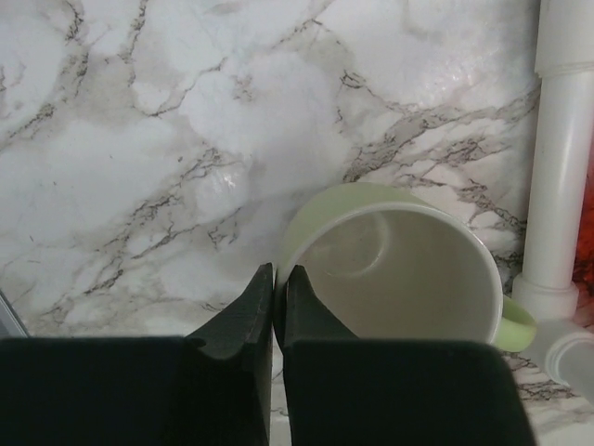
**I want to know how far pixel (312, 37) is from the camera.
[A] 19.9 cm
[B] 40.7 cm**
[A] 19.9 cm

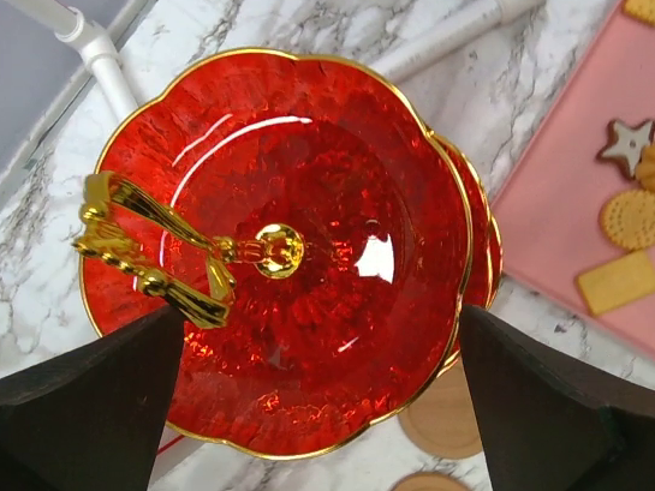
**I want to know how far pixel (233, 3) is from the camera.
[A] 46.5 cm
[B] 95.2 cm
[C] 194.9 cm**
[A] 46.5 cm

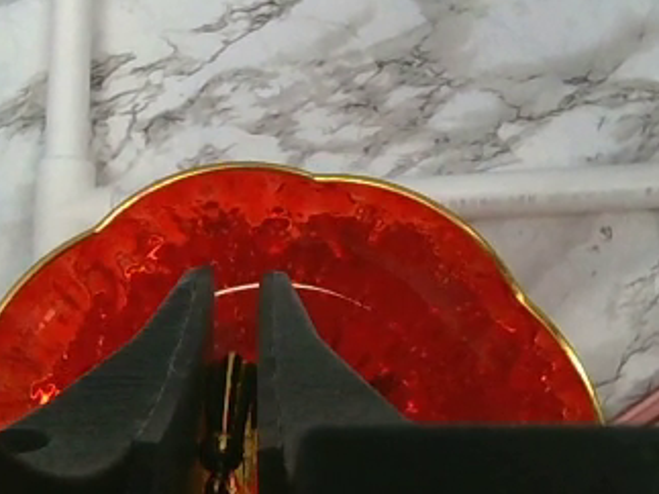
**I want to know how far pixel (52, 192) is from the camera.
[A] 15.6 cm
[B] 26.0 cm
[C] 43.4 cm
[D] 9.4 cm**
[C] 43.4 cm

